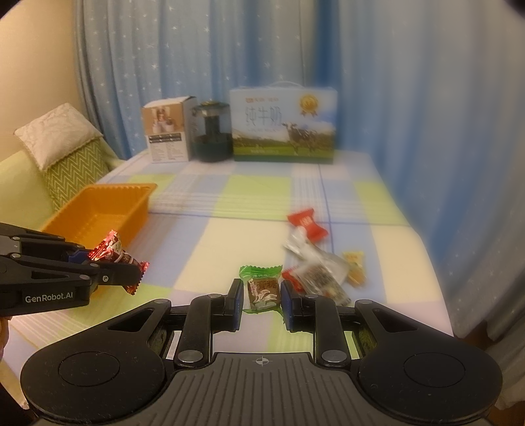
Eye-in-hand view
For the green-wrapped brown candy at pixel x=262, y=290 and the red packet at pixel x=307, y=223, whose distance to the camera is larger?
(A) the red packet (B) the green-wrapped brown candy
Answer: A
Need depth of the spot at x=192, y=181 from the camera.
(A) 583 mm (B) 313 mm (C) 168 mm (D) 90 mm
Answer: A
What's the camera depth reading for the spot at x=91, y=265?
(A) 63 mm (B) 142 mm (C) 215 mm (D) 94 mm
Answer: B
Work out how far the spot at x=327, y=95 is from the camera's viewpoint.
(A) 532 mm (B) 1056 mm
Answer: A
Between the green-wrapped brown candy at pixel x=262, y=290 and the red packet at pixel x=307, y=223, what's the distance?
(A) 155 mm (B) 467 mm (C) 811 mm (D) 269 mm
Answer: D
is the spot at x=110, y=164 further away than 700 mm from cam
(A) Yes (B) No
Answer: A
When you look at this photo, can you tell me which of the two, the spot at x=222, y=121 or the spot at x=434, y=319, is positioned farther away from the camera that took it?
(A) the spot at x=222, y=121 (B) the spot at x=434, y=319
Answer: A
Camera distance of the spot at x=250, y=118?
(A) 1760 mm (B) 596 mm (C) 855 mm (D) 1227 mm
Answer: B
